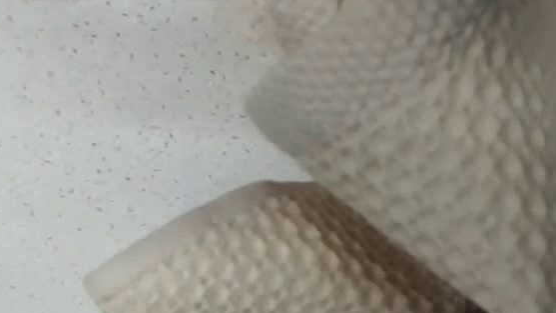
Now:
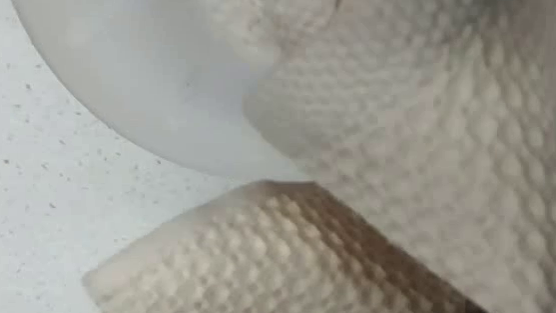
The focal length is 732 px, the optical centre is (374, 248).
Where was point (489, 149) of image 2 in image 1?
moved
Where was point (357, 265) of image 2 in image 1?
moved
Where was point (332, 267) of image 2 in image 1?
moved
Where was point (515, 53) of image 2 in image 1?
moved
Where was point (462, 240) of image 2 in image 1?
moved
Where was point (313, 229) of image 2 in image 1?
moved
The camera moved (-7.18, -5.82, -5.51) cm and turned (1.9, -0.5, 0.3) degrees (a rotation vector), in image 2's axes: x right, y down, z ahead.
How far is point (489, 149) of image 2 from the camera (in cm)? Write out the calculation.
In image 1: it moved, so can't triangulate
Depth by eye ≈ 14.1 cm
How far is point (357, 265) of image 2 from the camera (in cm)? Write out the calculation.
In image 1: it moved, so can't triangulate
Depth by eye ≈ 16.1 cm
